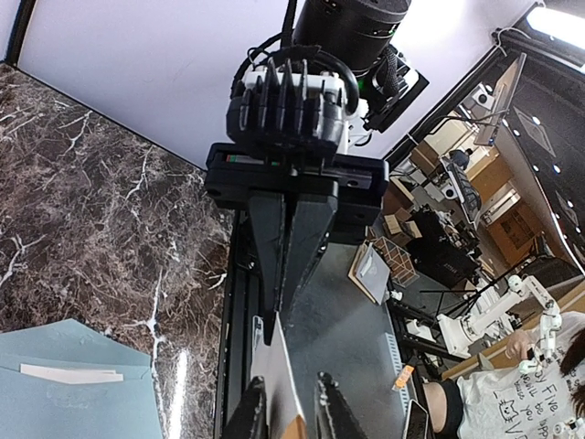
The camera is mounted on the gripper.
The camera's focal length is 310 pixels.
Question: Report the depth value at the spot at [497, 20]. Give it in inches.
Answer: Around 21.1in.

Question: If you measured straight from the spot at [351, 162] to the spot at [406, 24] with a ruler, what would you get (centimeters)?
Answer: My estimate is 62.1cm.

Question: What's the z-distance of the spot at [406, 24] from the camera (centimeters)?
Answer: Around 57.0cm.

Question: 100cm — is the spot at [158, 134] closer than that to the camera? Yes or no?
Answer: Yes.

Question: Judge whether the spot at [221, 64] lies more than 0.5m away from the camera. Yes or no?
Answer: Yes.

